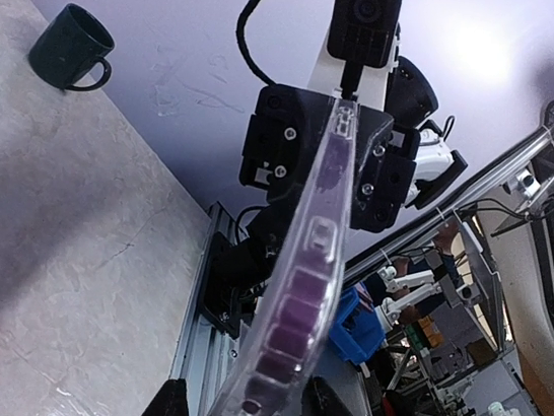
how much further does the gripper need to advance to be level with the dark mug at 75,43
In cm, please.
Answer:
Around 36.0cm to go.
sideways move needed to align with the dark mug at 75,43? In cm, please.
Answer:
Roughly 19.8cm left for the dark mug at 75,43.
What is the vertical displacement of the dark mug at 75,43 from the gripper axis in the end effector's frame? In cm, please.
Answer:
Just 11.3cm up.
